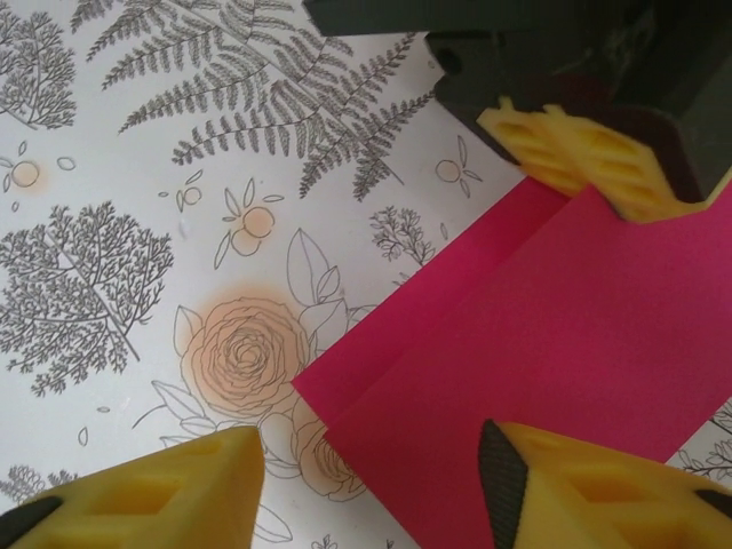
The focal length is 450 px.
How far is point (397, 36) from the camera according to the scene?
162 mm

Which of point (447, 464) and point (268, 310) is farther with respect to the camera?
point (268, 310)

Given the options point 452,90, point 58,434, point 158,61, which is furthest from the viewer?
point 158,61

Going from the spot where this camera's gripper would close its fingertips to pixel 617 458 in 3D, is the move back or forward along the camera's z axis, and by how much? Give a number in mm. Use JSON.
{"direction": "back", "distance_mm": 21}

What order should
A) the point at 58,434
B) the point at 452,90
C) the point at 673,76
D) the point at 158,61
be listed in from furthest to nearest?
the point at 158,61 → the point at 58,434 → the point at 452,90 → the point at 673,76

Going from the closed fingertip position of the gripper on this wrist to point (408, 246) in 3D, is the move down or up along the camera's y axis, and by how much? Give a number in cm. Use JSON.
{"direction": "up", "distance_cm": 4.5}

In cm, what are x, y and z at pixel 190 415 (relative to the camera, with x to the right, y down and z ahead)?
(-5.6, 4.4, 13.9)

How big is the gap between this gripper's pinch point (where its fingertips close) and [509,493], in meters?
0.028

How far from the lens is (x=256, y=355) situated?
143 millimetres

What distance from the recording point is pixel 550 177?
0.386 feet

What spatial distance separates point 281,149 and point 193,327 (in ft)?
0.219

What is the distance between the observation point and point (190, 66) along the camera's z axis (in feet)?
0.521

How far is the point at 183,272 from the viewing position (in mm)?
147

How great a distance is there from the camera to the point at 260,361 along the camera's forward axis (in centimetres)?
14.3

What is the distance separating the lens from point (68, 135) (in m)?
0.154

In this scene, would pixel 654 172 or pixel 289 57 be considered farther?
pixel 289 57

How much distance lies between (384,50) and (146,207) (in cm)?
10.0

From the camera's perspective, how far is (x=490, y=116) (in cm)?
9.7

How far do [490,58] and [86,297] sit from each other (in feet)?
0.457

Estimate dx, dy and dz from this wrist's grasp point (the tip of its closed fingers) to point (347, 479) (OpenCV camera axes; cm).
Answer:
(-0.8, 2.8, 4.4)

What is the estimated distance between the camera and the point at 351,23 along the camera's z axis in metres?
0.090

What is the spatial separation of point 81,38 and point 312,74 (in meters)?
0.085

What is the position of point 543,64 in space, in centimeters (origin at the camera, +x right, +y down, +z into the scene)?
(2.7, -3.2, 6.8)

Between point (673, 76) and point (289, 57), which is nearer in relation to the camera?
point (673, 76)

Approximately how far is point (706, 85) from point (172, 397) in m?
0.150

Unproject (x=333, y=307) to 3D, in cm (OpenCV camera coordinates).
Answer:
(-1.2, 1.1, 14.6)

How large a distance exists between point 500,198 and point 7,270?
0.162 m
